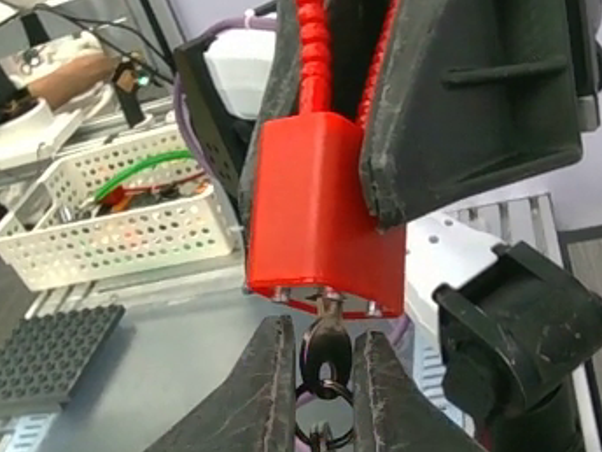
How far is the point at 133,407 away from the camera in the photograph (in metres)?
0.669

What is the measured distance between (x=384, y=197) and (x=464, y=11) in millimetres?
56

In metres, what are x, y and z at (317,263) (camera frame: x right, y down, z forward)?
(0.003, 0.006, 0.123)

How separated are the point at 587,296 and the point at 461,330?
0.234 ft

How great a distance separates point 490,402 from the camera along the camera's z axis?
0.394m

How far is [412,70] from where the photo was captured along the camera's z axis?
0.451 feet

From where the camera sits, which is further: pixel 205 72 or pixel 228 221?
pixel 228 221

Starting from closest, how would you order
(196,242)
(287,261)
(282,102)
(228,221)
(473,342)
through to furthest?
(287,261)
(282,102)
(473,342)
(228,221)
(196,242)

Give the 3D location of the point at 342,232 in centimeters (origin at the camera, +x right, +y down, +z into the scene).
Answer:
(0.7, 0.1, 12.7)

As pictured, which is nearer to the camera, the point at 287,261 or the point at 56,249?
the point at 287,261

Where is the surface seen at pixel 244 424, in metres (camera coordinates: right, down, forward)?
(-0.007, 0.025, 0.094)

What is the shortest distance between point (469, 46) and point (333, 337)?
0.071m

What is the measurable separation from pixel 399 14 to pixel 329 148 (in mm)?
37

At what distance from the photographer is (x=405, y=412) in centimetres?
9.7

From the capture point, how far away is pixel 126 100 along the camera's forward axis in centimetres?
124.4

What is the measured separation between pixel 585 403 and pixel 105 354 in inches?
18.24

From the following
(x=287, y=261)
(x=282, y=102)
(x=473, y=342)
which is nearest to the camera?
(x=287, y=261)

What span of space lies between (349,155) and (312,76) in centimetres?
1.7

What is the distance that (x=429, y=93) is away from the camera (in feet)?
0.464

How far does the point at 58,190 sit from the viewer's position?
1.018m

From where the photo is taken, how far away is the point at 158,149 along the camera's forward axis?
1.030 meters

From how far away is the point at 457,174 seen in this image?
0.150 m

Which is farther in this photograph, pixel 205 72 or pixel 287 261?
pixel 205 72
